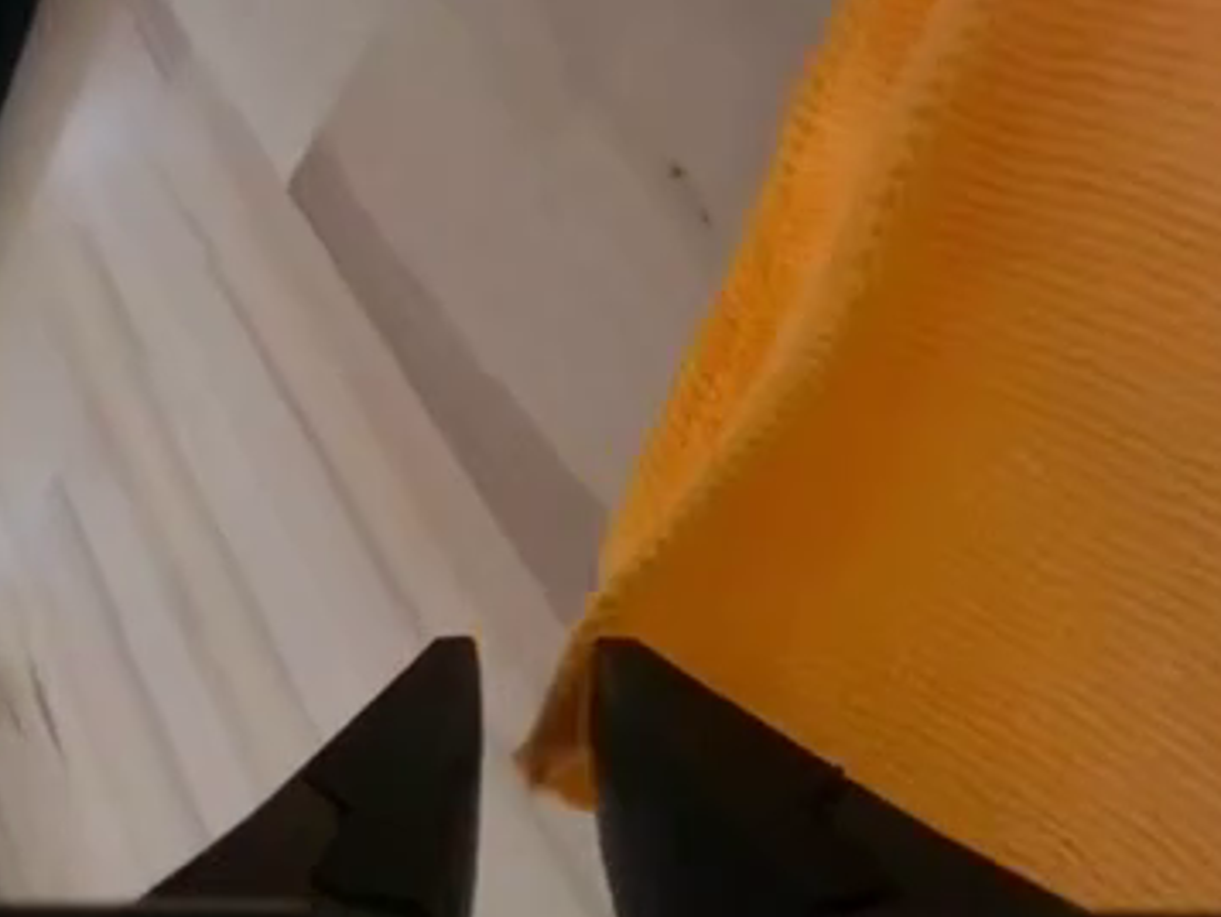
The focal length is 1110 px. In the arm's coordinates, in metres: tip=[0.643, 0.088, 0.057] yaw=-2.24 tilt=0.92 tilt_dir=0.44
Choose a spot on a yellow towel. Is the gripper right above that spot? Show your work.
Yellow towel: pixel (1082, 514)
Spot straight below the gripper: (742, 671)
Offset right in the image ≈ 0.034 m
Offset up in the image ≈ 0.018 m
Image right, in the arm's axes = (cos(yaw), sin(yaw)) = (cos(-2.24), sin(-2.24)) = (-0.620, -0.784)
Image up, in the arm's axes = (-sin(yaw), cos(yaw)) = (0.784, -0.620)
Move = offset right × image right + offset up × image up = 0.034 × (-0.620, -0.784) + 0.018 × (0.784, -0.620) = (-0.007, -0.038) m
Target = tip + move = (0.643, 0.088) + (-0.007, -0.038) = (0.636, 0.050) m
Length of the move = √((-0.007)² + (-0.038)²) = 0.039 m
Lined up (within 0.02 m)? 0.039 ≥ 0.02, so no
